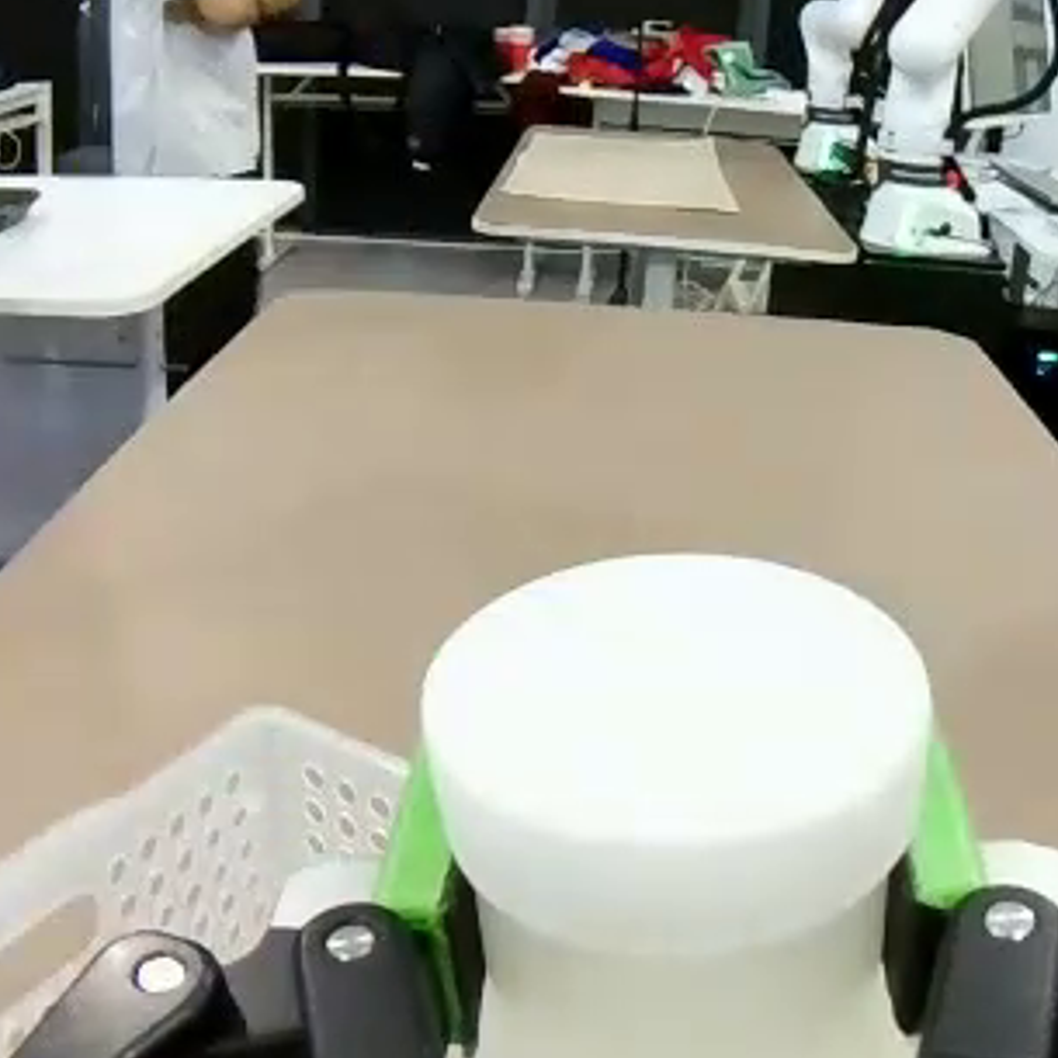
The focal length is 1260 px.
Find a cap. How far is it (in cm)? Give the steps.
Position in the image: (678, 740)
Edge pixels: (428, 756), (927, 756)
Size in the image = 927 - 428 = 499 px
Physical size ≈ 4.4 cm
Depth = focal length * physical size / size in the image = 1260 * 4.4 / 499 = 11.1 cm
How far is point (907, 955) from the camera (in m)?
0.11
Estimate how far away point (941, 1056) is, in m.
0.08
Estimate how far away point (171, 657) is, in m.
0.49
